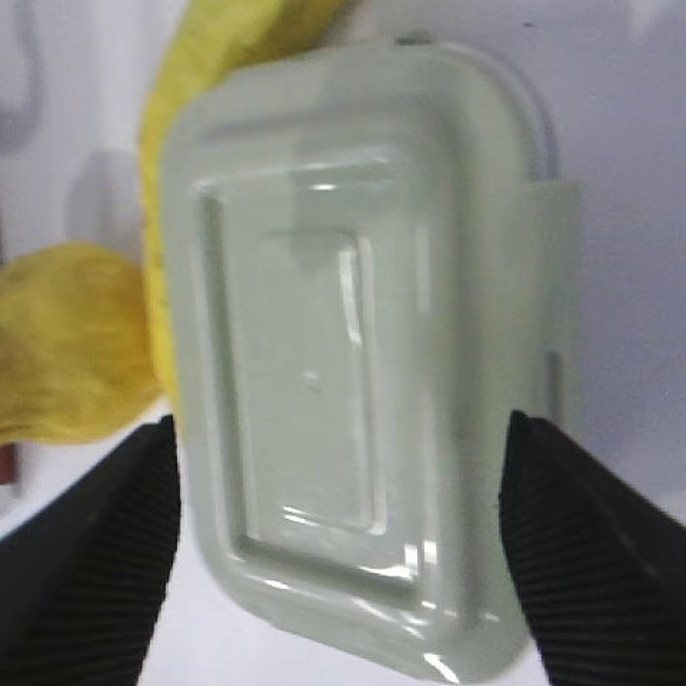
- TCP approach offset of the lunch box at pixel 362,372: 4.3 cm
